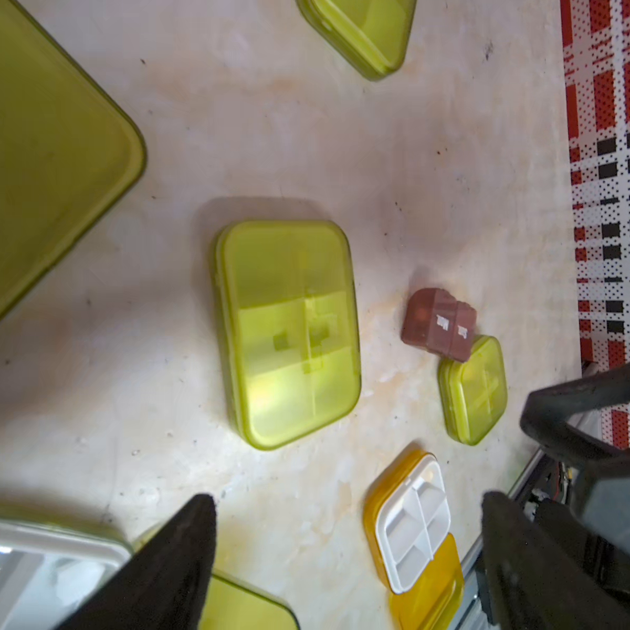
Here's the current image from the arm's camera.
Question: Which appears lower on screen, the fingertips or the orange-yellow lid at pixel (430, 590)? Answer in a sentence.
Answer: In the photo, the orange-yellow lid at pixel (430, 590) appears lower than the fingertips.

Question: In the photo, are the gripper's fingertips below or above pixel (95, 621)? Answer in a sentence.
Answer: The gripper's fingertips appear above pixel (95, 621) in the photo.

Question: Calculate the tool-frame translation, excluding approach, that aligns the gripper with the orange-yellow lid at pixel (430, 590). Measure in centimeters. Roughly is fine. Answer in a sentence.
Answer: Move 7 cm to the right and 22 cm down.

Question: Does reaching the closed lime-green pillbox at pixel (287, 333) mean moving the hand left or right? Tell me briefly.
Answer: Left, as far as I can tell.

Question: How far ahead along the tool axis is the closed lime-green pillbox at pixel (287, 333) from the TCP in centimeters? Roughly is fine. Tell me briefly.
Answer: 8 cm forward.

